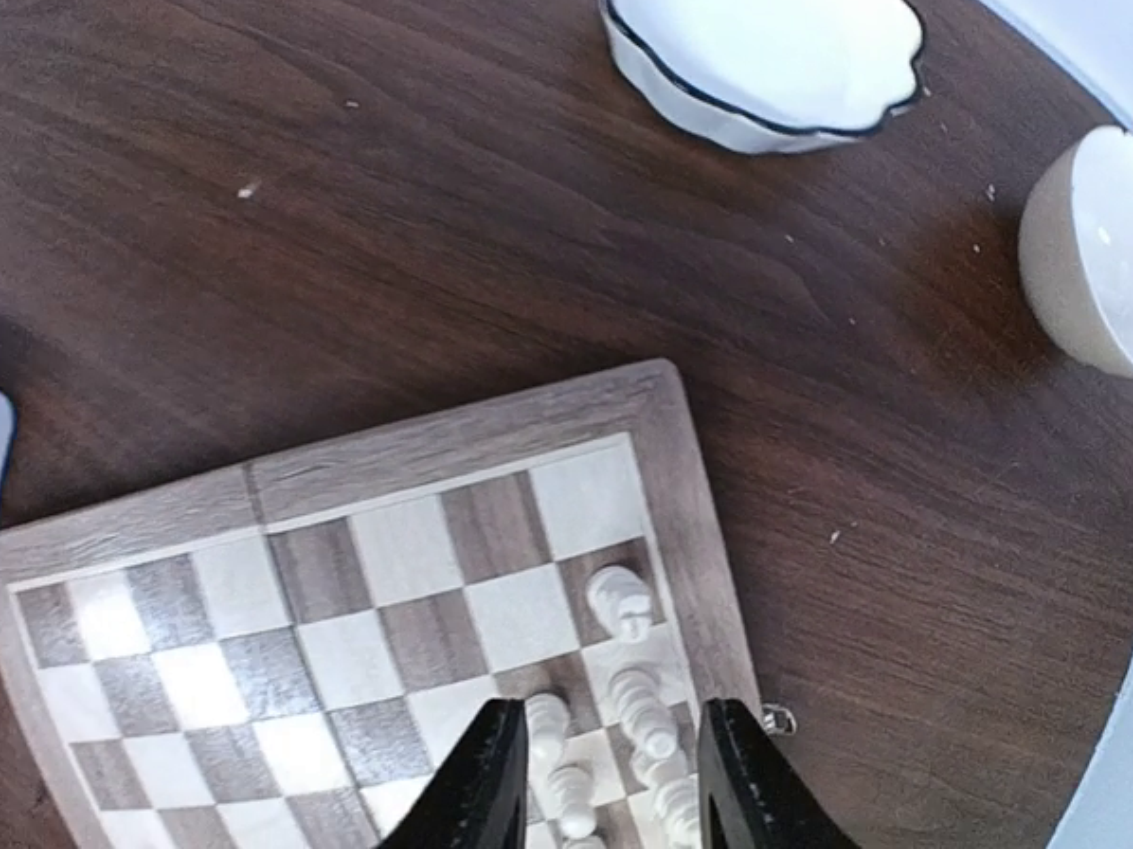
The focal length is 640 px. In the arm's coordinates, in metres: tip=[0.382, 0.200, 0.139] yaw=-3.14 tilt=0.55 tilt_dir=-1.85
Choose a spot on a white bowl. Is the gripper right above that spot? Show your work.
White bowl: pixel (1109, 247)
Spot straight below the gripper: (555, 599)
Gap right in the picture ≈ 0.279 m
Gap up in the picture ≈ 0.141 m
Picture right, in the arm's axes = (cos(yaw), sin(yaw)) = (cos(-3.14), sin(-3.14)) = (-1.000, -0.002)
Picture up, in the arm's axes = (-sin(yaw), cos(yaw)) = (0.002, -1.000)
Move = gap right × picture right + gap up × picture up = 0.279 × (-1.000, -0.002) + 0.141 × (0.002, -1.000) = (-0.279, -0.142) m
Target = tip + move = (0.382, 0.200) + (-0.279, -0.142) = (0.103, 0.058) m
Length of the move = √((-0.279)² + (-0.142)²) = 0.313 m
Lined up (within 0.02 m)? 0.313 ≥ 0.02, so no
